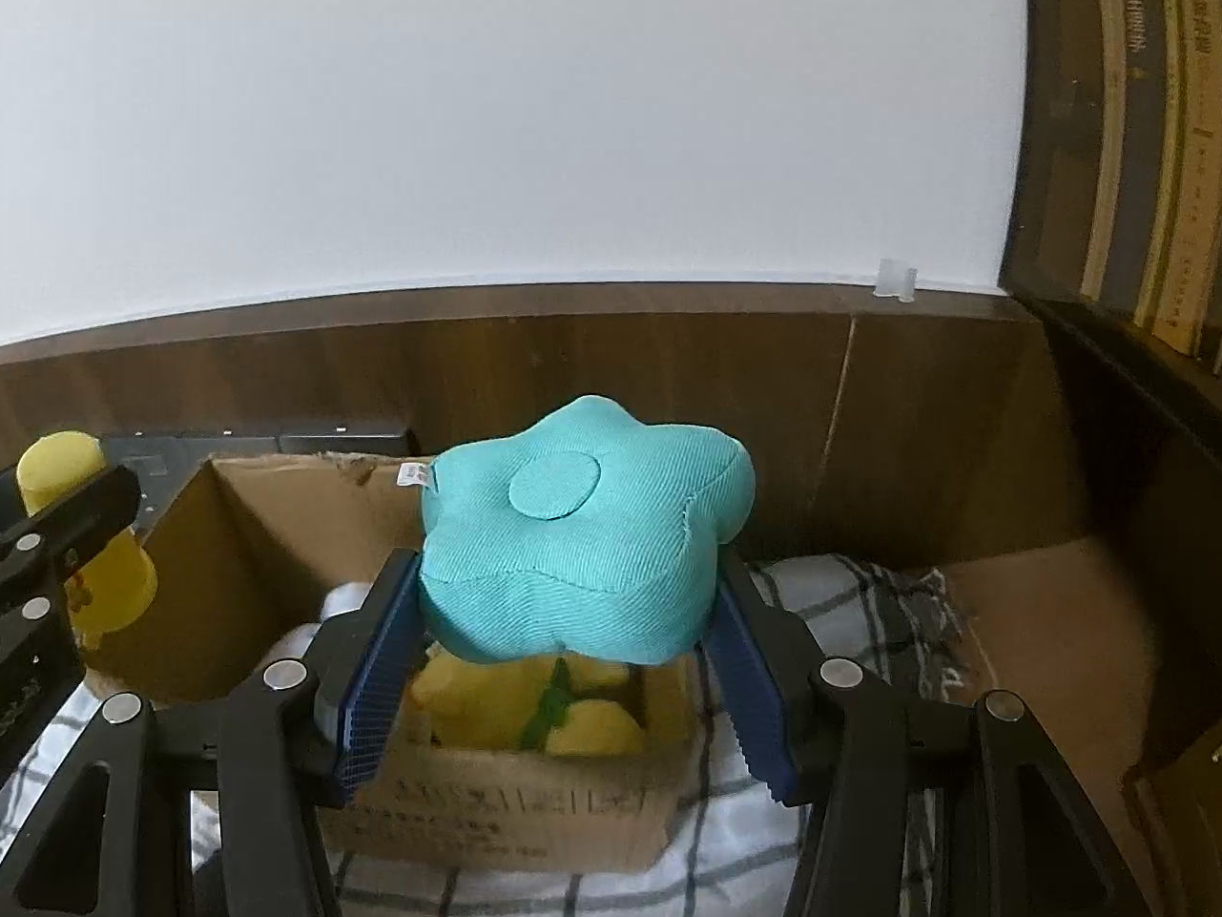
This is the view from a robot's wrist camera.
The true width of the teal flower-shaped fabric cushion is three inches.
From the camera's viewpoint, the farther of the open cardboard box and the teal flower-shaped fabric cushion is the open cardboard box.
